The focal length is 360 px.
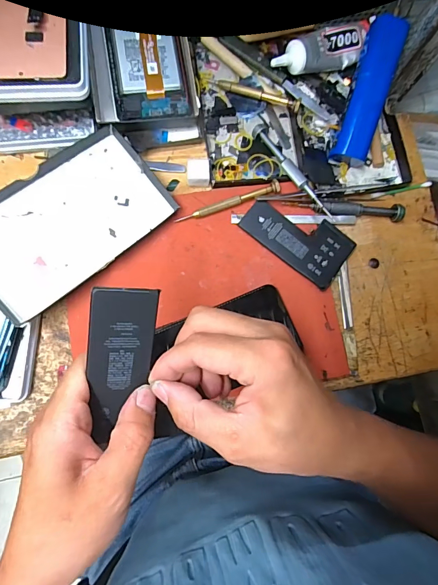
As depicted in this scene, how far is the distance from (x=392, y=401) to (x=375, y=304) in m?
0.611

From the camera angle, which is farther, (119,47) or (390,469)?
(119,47)

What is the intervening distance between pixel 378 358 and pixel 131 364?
0.253 metres

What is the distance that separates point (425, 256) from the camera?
1.248 ft

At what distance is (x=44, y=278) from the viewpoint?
323 mm

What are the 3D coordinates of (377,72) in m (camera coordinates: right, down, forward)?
(0.148, -0.206, 0.339)

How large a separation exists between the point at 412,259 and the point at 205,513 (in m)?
0.327

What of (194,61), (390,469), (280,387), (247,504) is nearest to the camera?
(280,387)

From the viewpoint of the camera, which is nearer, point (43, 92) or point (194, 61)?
point (43, 92)

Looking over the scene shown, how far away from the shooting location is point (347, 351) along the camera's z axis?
35.6 centimetres

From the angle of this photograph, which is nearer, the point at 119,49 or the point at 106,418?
the point at 106,418

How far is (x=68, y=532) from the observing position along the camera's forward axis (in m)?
0.193

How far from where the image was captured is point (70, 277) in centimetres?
32.8

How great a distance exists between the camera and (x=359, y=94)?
0.347 metres

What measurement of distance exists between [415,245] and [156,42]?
334 mm

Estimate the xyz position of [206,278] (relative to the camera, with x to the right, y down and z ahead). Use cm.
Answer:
(-1.2, -1.3, 35.3)

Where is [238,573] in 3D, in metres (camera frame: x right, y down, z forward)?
(0.015, 0.213, 0.274)

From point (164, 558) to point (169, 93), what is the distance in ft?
1.383

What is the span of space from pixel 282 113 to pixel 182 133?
110 millimetres

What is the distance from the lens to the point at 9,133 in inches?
13.45

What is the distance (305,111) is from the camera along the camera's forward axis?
389 millimetres

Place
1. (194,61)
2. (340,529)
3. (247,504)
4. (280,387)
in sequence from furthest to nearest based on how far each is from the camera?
(194,61) → (247,504) → (340,529) → (280,387)

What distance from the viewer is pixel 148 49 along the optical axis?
35.2cm
